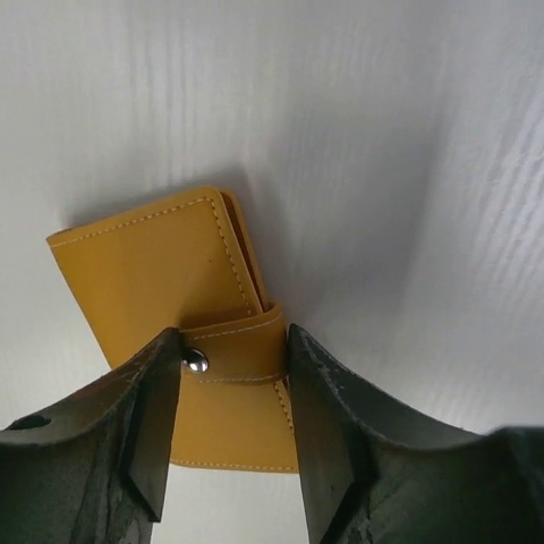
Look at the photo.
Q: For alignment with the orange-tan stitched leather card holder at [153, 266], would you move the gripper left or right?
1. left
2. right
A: 1
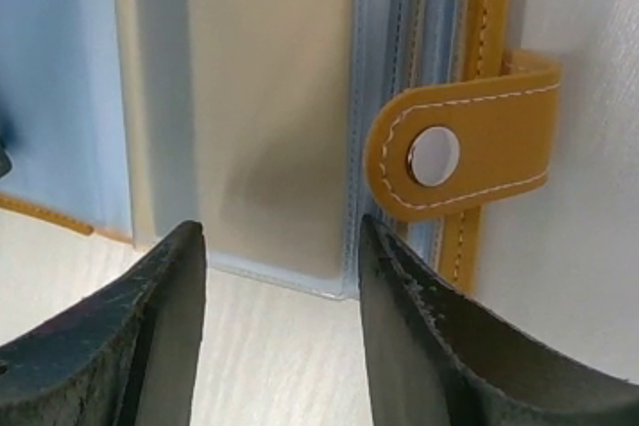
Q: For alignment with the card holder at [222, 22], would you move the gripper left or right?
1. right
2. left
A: 2
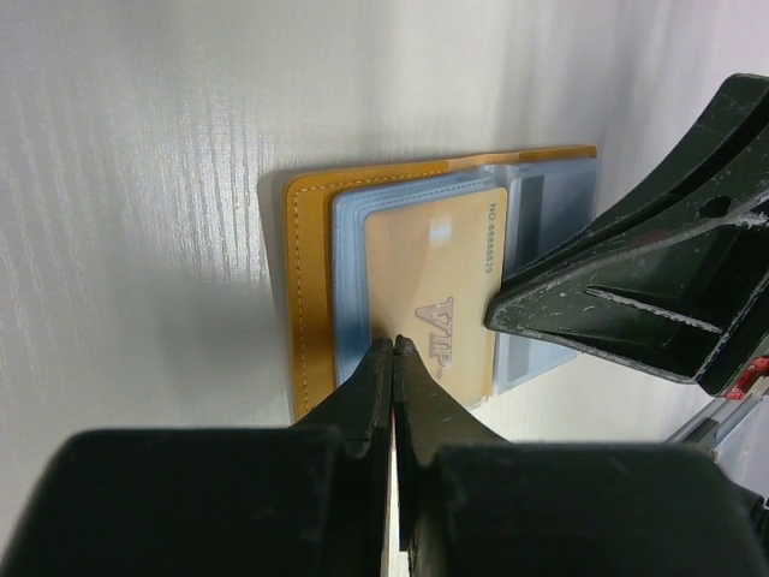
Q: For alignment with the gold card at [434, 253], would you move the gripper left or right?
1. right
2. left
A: 1
